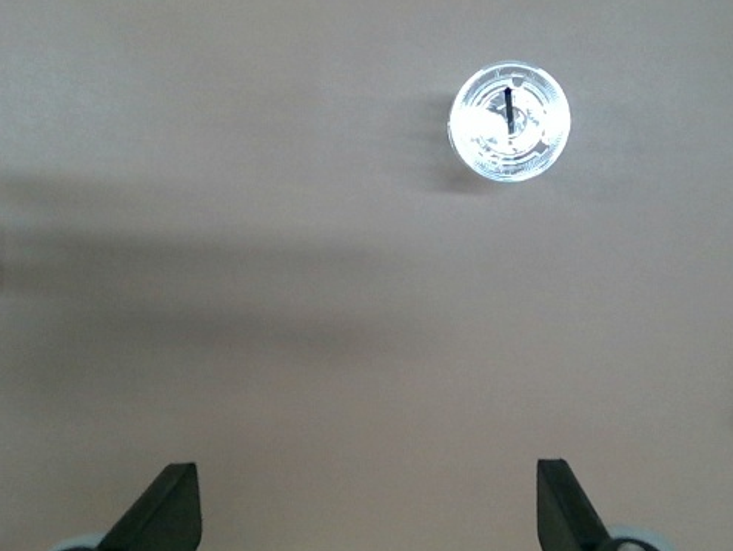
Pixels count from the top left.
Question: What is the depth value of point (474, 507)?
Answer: Point (474, 507) is at a depth of 0.67 meters.

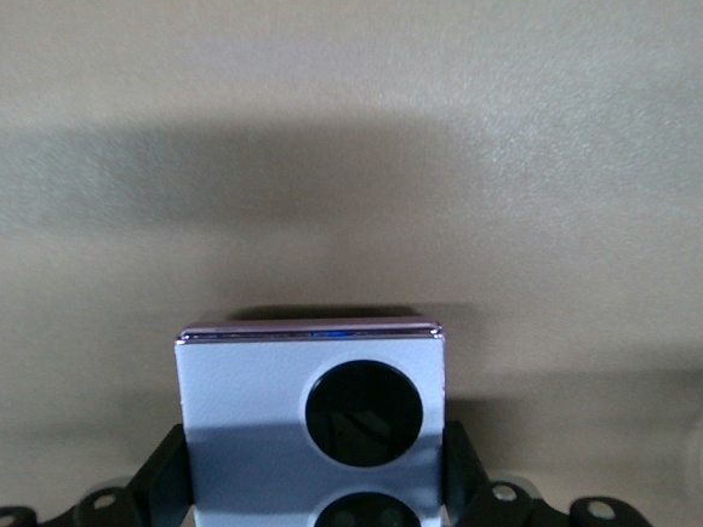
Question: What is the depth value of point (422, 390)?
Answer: Point (422, 390) is at a depth of 0.13 meters.

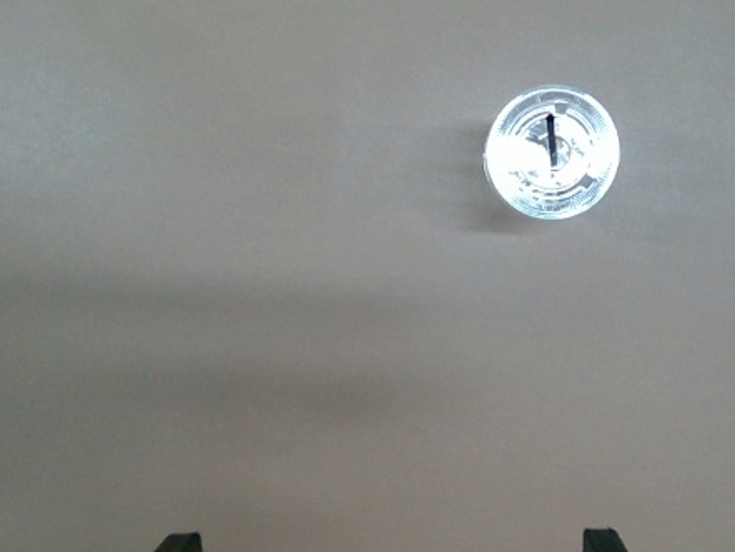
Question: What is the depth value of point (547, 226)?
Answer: Point (547, 226) is at a depth of 0.61 meters.

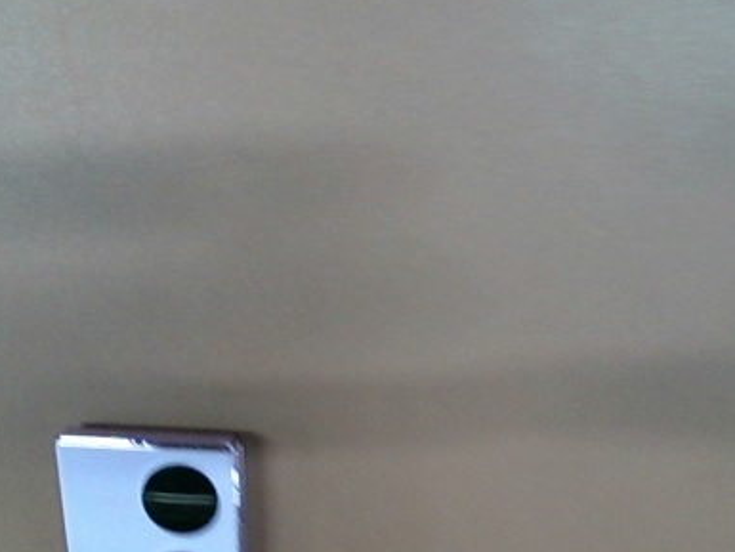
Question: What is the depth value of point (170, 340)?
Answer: Point (170, 340) is at a depth of 0.29 meters.

